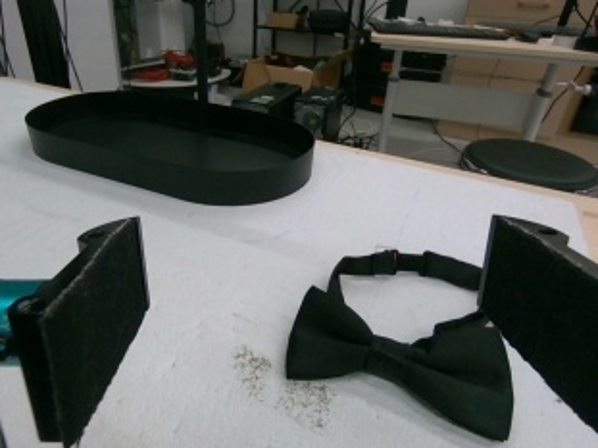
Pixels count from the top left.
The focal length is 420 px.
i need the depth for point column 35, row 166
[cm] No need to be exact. 36 cm
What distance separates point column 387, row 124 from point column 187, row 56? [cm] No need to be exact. 174 cm
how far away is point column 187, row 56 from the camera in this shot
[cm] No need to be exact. 289 cm
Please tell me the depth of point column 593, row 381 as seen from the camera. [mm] 74 mm
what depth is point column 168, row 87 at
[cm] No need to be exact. 277 cm
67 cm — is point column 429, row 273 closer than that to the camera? Yes
